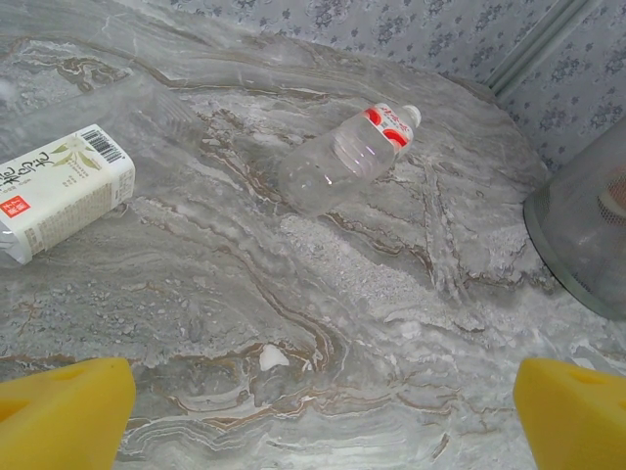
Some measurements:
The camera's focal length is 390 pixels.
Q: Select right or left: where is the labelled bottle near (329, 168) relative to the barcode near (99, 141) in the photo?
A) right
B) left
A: A) right
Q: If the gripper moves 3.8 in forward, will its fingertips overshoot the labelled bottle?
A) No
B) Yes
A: A) No
